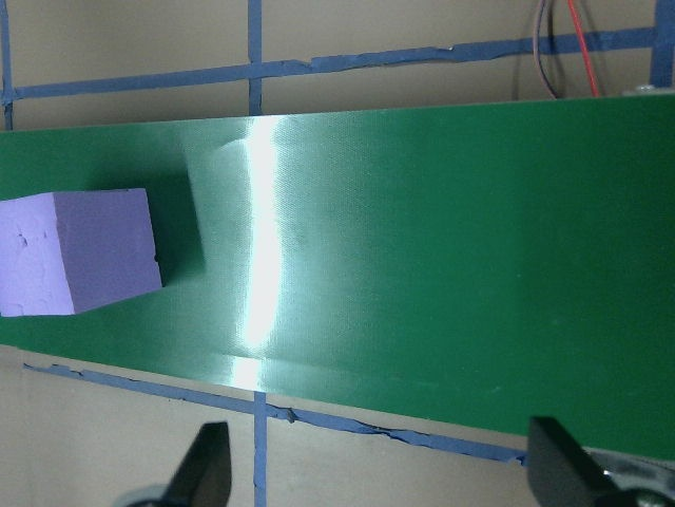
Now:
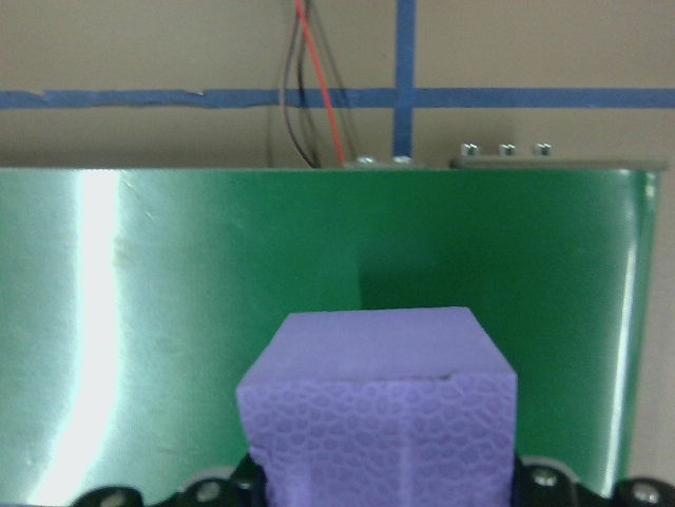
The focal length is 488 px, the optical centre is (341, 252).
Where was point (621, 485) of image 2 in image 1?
on the gripper
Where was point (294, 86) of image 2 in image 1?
[545, 33]
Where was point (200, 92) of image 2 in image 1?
[449, 47]
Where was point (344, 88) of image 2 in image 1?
[597, 31]
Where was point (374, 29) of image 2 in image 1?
out of view
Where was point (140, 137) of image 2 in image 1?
[392, 93]
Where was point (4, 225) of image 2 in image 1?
[302, 161]
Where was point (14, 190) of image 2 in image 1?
[312, 132]
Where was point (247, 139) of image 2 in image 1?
[492, 89]
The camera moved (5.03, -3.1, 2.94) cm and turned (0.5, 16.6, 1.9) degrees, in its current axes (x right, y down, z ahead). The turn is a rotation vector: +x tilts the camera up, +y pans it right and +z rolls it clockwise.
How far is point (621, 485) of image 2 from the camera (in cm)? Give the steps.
Match in image 1: it moves with the camera, so can't triangulate
Depth ≈ 10.6 cm
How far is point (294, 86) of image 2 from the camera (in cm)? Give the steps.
Match in image 1: (545, 33)
Lens distortion: small
Without the rotation = (545, 33) rotated by (-0.5, -16.6, -1.9) degrees = (386, 49)
Disparity in x = 386 - 294 = 92 px
Pixels from centre = 386 - 341 = 45 px
Depth = (focal length × move right - pixels from centre × move ahead) / disparity = (488 × 5.03 - 45 × 2.94) / 92 = (2454.64 - 132.3) / 92 = 2322.34 / 92 = 25.2 cm
